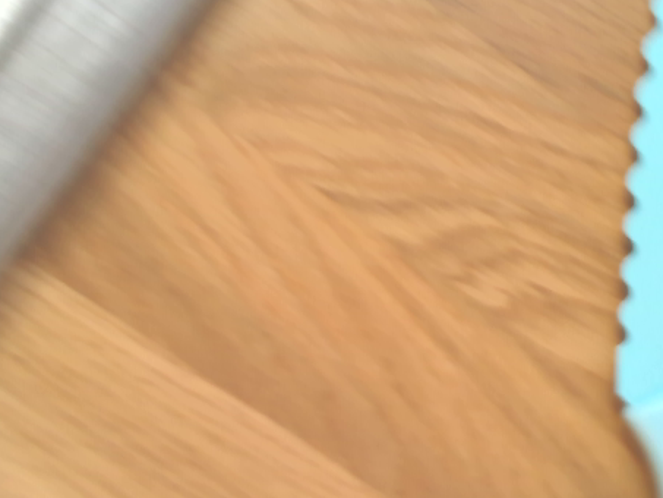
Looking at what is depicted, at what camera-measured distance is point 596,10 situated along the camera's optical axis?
0.675ft

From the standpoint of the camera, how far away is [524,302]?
0.213 metres

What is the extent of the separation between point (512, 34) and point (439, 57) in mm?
18

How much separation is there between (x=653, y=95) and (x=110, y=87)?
0.410 feet

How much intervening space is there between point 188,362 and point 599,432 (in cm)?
10.1

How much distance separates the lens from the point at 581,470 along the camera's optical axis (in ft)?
0.722

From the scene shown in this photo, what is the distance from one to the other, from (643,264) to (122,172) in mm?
124

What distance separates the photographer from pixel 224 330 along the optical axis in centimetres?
20.9

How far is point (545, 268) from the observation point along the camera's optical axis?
0.697 feet

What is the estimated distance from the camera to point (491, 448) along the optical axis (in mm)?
217

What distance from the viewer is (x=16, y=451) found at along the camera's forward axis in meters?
0.209

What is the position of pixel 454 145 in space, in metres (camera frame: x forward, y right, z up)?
(0.207, 0.029, 0.024)

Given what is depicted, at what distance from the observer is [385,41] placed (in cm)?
20.4

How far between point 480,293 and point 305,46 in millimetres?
71

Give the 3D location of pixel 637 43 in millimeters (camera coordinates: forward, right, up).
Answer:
(207, 71, 48)

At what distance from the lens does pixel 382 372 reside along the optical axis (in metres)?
0.212

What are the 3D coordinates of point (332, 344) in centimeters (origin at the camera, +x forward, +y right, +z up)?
(21.1, 0.0, -2.3)
